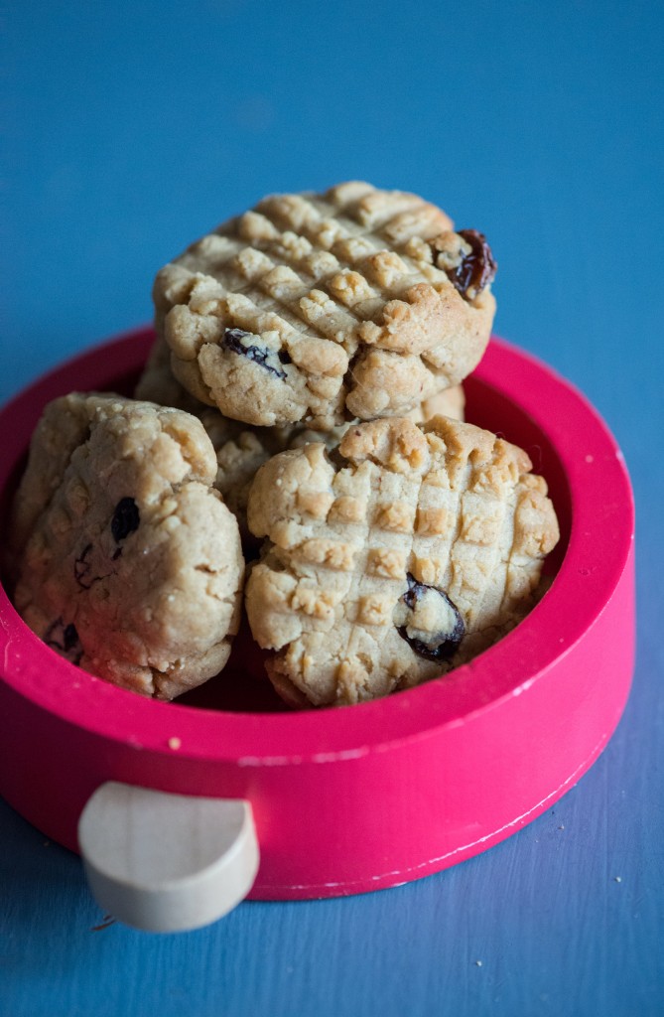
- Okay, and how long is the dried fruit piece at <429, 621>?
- 1.3 cm
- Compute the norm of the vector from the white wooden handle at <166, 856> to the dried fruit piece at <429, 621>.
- 5.1 cm
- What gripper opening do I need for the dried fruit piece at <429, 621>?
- 0.9 cm
